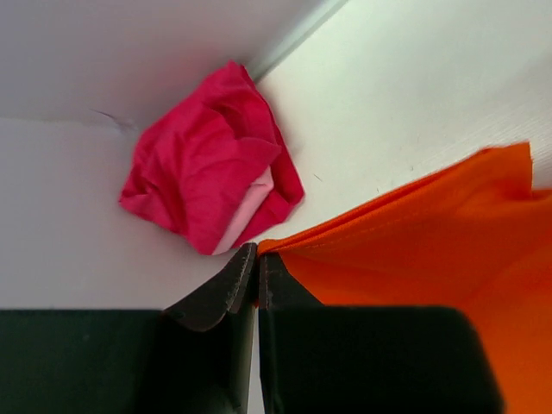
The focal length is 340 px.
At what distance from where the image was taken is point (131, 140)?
0.559 m

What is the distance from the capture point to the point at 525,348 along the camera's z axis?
0.862 ft

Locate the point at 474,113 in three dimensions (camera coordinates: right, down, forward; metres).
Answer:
(0.228, -0.112, 0.377)

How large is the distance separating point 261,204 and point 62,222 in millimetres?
265

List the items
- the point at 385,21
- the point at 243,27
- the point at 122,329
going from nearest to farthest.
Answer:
the point at 122,329 → the point at 385,21 → the point at 243,27

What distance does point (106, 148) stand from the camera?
0.517 m

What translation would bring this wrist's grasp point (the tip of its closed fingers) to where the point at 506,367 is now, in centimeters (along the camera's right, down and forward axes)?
(19.7, 11.0, 12.3)

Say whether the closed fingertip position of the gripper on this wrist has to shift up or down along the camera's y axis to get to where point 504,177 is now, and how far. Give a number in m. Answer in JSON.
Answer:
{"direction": "up", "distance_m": 0.042}

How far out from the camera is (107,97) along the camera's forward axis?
47.5 cm

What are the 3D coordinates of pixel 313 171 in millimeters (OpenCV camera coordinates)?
(61, -61, 502)

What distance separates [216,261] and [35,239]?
0.883 ft

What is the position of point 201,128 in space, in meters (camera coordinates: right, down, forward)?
(-0.101, -0.118, 0.476)

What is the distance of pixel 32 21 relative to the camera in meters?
0.333

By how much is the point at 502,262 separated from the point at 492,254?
12 millimetres

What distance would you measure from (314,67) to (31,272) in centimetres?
44.4

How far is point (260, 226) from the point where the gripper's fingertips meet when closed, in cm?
38.7

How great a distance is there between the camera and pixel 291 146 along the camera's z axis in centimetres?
52.0

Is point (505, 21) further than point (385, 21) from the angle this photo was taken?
No

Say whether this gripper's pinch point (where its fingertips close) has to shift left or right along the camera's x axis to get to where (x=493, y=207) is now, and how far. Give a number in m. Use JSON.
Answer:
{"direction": "right", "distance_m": 0.166}

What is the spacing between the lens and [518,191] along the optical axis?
0.798 ft

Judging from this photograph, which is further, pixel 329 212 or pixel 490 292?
pixel 329 212

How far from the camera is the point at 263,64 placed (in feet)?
1.750

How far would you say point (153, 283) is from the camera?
476 mm

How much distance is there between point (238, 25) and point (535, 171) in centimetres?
39.6

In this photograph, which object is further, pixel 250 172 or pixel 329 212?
pixel 329 212

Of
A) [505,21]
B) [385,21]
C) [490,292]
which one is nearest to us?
[490,292]

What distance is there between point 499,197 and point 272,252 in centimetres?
20.2
